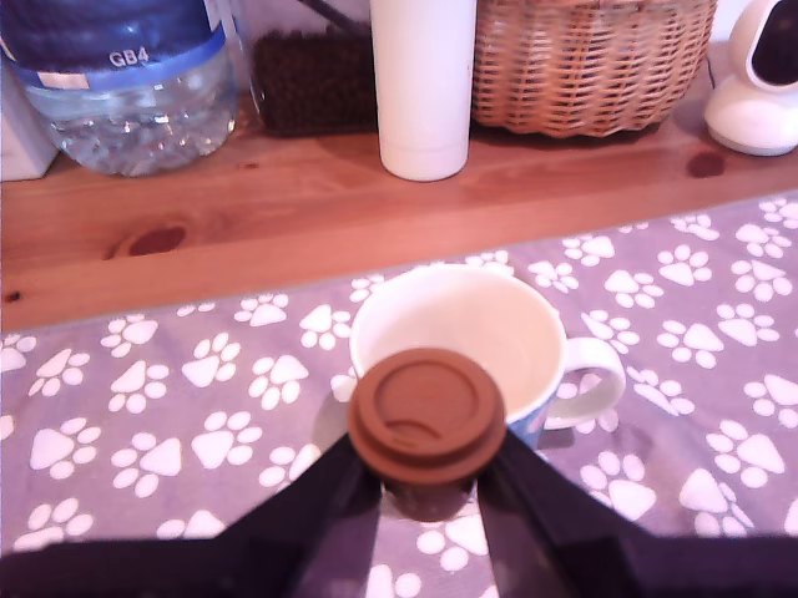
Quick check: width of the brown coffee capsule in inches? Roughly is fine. about 1 inch
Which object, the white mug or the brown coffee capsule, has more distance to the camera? the white mug
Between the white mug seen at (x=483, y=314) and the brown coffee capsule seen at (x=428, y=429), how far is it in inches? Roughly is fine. about 6 inches
